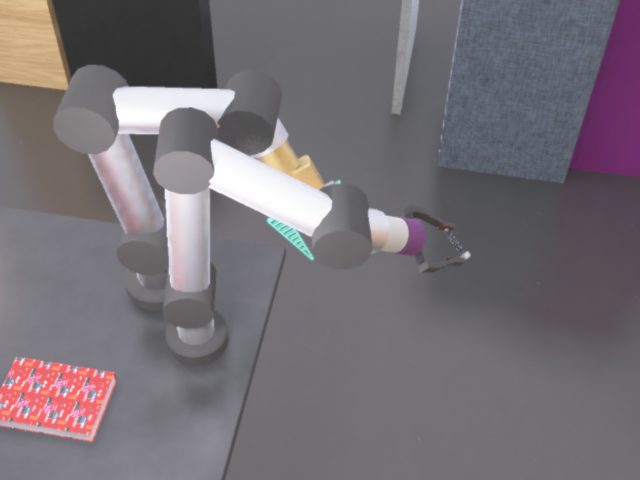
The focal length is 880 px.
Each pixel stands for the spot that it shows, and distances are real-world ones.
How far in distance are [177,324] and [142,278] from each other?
7.49 inches

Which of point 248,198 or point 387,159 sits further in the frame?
point 387,159

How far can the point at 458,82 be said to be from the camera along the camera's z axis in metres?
2.956

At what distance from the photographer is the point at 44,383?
163.4 cm

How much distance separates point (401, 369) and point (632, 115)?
1222 millimetres

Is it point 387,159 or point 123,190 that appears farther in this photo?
point 387,159

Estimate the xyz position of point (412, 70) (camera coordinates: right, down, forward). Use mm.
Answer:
(382, -701, 3637)

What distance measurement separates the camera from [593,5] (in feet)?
8.714

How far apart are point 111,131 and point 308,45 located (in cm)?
241.7

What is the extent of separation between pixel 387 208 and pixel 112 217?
965 millimetres

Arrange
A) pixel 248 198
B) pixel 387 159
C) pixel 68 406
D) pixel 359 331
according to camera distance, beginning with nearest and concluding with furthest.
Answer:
pixel 248 198 < pixel 68 406 < pixel 359 331 < pixel 387 159

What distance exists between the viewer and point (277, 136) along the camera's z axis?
5.068ft

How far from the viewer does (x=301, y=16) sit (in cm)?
388.2

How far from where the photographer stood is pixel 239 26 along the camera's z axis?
382.7 cm

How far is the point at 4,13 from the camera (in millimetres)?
3289

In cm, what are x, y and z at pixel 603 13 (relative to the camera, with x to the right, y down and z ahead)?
(86.1, -68.8, 267.0)

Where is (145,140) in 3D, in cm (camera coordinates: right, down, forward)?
(-66.2, -37.7, 333.5)

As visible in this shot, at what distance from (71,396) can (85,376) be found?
0.047 m

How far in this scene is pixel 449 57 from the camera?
3.698 m

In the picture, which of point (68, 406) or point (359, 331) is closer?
point (68, 406)

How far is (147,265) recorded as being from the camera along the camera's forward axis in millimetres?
1686

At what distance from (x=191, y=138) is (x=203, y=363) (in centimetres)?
54.5

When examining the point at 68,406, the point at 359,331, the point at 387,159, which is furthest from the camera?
the point at 387,159
